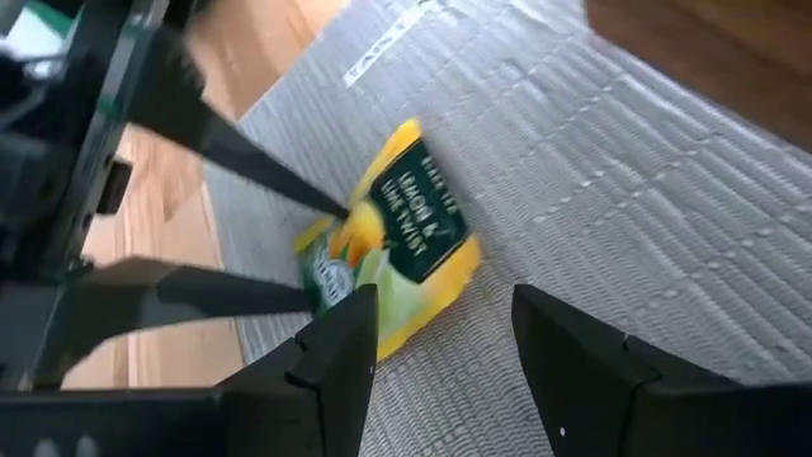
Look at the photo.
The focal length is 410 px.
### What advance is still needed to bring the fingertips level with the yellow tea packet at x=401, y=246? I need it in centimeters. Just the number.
3.3

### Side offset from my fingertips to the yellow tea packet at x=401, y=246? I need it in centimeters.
1.5 to the left

